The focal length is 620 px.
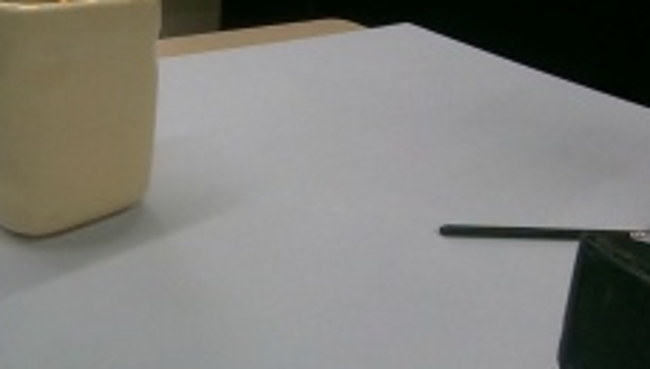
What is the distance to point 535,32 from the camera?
115.9 cm

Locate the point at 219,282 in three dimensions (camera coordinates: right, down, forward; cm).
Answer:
(-4.8, 4.4, 27.3)

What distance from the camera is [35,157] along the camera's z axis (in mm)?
246

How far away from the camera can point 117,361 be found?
21.9 cm

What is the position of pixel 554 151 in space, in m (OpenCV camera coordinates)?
(0.163, -0.023, 0.483)

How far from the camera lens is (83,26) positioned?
0.237m

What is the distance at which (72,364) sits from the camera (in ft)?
0.699

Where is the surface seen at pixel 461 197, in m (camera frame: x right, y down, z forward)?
(0.080, 0.008, 0.394)

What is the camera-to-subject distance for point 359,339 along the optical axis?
0.261 m

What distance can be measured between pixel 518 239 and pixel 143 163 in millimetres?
209

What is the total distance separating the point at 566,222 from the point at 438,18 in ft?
3.282

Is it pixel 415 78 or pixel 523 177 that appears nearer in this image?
pixel 523 177

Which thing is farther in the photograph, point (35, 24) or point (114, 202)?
point (114, 202)

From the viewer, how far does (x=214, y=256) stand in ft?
0.949

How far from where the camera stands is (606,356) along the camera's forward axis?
83 mm

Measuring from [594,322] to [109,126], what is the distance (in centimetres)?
23.0

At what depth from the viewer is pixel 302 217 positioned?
1.103ft

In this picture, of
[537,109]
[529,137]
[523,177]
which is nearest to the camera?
[523,177]

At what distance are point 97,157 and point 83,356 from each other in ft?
0.309

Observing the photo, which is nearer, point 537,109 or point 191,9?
point 537,109

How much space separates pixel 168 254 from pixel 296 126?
7.14 inches

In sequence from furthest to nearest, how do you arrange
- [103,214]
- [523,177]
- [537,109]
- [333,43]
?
[333,43] → [537,109] → [523,177] → [103,214]

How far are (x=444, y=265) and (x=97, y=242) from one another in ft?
0.566
